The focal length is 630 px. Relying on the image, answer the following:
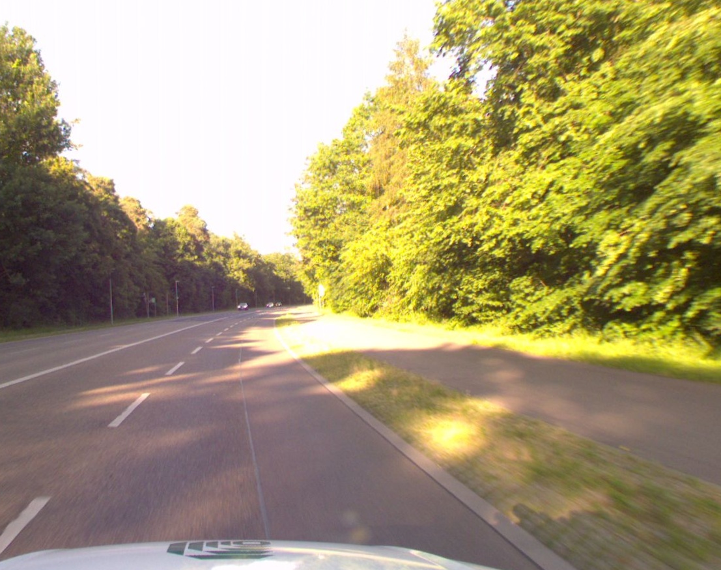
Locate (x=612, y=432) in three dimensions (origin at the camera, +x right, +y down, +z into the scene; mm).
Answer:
(2577, 1589, 7640)

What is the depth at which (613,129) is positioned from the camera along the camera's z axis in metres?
13.6

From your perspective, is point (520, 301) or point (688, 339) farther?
point (520, 301)

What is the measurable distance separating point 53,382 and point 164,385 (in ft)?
8.37

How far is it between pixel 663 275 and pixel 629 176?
227 centimetres

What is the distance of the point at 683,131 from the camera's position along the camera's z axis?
42.8ft

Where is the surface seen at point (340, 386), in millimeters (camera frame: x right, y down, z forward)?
(-478, 1820, 11600)

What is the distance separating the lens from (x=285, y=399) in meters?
10.0

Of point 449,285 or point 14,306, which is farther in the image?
point 14,306

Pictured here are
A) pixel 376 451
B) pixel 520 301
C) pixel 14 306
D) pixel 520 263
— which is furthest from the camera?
pixel 14 306

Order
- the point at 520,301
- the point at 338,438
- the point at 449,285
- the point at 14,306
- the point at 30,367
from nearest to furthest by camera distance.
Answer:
the point at 338,438, the point at 30,367, the point at 520,301, the point at 449,285, the point at 14,306

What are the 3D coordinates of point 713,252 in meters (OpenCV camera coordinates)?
(6.89, -0.63, 15.10)

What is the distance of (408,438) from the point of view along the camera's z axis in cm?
733

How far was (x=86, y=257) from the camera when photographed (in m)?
41.2

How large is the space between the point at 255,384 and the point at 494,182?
11.3 meters

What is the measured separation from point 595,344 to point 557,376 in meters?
4.47

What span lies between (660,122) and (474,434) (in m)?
7.93

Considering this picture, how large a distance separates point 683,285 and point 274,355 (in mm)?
9921

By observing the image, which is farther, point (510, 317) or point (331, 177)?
point (331, 177)

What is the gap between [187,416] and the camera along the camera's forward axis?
26.8 feet

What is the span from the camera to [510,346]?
19258mm

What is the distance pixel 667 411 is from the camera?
9064 mm

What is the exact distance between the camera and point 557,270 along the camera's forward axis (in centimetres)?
2281
